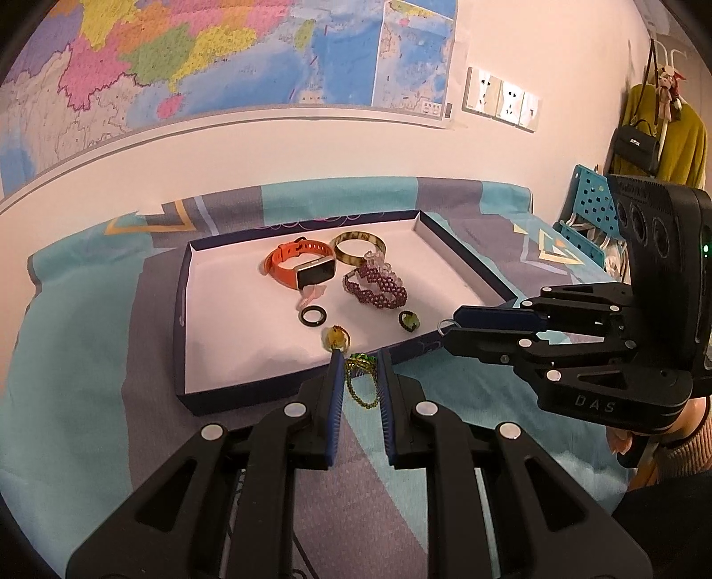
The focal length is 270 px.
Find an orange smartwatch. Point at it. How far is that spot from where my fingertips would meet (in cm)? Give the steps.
Where the fingertips would meet: at (358, 358), depth ≈ 13.1 cm
Orange smartwatch: at (320, 270), depth ≈ 25.9 cm
Ahead = object depth - fingertip depth = 25.9 - 13.1 = 12.8 cm
Right of the fingertips ≈ -3.6 cm
Down from the fingertips ≈ -5.1 cm
Distance = √(ahead² + right² + down²) = √(12.8² + (-3.6)² + (-5.1)²) = 14.2 cm
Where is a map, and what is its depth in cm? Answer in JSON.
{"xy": [369, 55], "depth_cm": 27.9}
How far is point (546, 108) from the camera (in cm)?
43.7
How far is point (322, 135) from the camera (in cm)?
33.9
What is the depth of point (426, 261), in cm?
32.2
